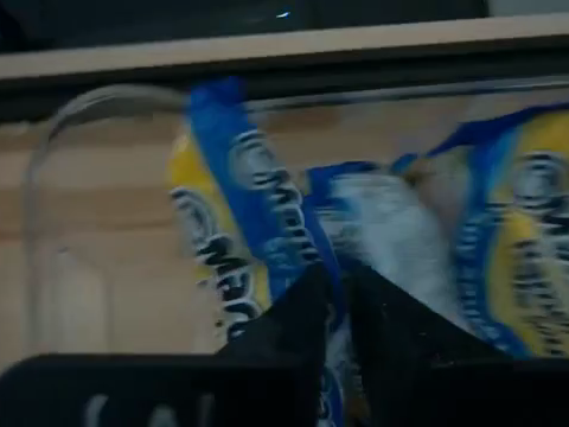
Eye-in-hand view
please estimate depth for point (155,236)
[A] 0.078 m
[B] 0.110 m
[C] 0.156 m
[D] 0.220 m
=> D
Is point (232,248) at a shallower depth than point (107,17)?
[A] Yes
[B] No
=> A
Point (232,248) is how far from point (295,330)?
[A] 0.032 m
[B] 0.048 m
[C] 0.070 m
[D] 0.022 m
=> C
Is point (295,330) at a shallower depth than point (320,136)?
[A] Yes
[B] No
=> A
What's the z-distance of point (157,119) from the camera?
[A] 0.614 m
[B] 0.134 m
[C] 0.370 m
[D] 0.223 m
=> D
What's the z-distance of point (481,77) from the camera?
[A] 1.098 m
[B] 0.619 m
[C] 0.349 m
[D] 0.197 m
=> D
What's the straight distance from point (157,119) over to point (107,17)?
[A] 0.066 m
[B] 0.103 m
[C] 0.162 m
=> A
